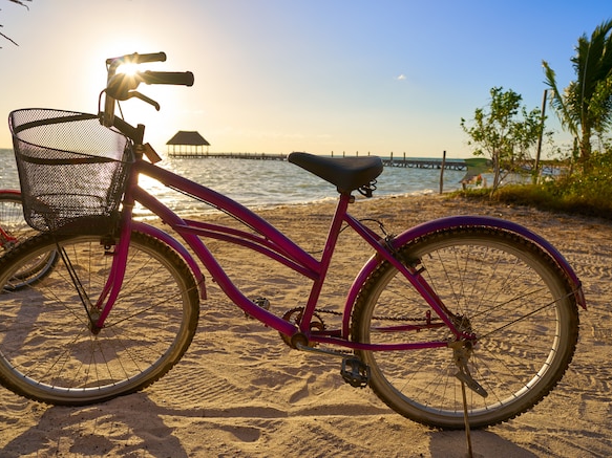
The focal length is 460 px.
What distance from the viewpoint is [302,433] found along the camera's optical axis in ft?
7.57

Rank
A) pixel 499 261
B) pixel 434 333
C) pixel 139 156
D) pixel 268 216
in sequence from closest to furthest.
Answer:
pixel 139 156 < pixel 434 333 < pixel 499 261 < pixel 268 216

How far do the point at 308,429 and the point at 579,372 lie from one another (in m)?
1.90

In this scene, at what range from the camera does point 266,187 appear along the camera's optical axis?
2646 cm

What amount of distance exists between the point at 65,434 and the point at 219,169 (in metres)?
56.5

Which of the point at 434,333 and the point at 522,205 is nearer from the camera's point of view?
the point at 434,333

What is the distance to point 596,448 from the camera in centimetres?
224

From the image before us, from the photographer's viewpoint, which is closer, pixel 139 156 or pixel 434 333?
pixel 139 156

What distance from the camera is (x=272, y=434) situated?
2291 mm

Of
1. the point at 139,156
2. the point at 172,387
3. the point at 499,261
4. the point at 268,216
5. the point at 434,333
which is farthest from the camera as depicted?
the point at 268,216

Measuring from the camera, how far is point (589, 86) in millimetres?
15704

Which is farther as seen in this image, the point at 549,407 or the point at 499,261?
the point at 499,261

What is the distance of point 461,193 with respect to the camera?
1429 cm

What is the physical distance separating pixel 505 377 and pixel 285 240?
1741 millimetres

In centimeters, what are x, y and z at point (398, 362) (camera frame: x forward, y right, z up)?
(305, 62, -89)

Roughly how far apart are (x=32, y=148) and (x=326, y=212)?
9534 millimetres

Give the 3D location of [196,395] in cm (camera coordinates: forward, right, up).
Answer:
(263, -63, -96)

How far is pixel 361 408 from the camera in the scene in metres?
2.55

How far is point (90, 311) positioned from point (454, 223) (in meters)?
1.96

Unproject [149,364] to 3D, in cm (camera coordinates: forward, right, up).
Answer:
(296, -102, -88)

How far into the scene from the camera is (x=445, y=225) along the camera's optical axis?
7.18 ft

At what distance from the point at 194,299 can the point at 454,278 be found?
3402 millimetres

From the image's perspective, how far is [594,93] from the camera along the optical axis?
12803mm
